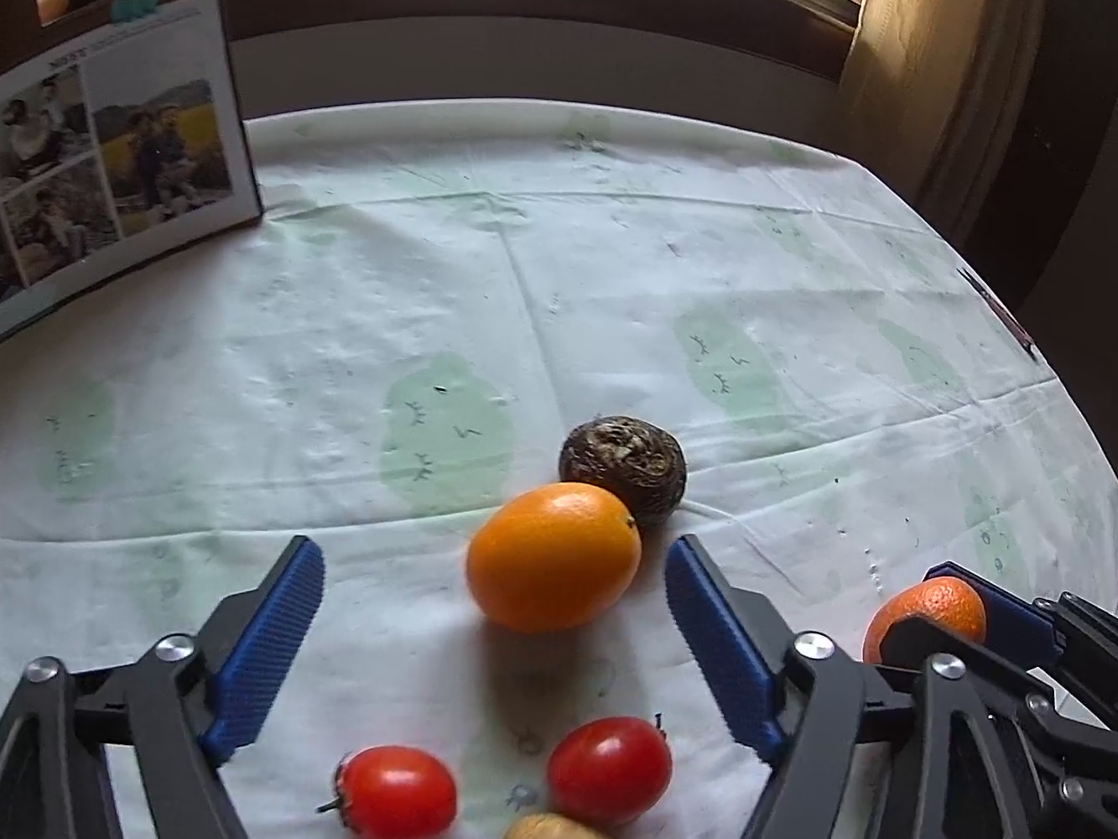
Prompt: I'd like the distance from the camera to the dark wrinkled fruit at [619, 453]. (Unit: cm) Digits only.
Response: 14.4

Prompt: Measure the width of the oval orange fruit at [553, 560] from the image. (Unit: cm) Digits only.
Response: 4.3

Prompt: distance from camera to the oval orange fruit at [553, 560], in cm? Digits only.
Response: 11.3

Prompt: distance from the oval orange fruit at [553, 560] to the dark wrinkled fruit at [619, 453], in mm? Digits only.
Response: 44

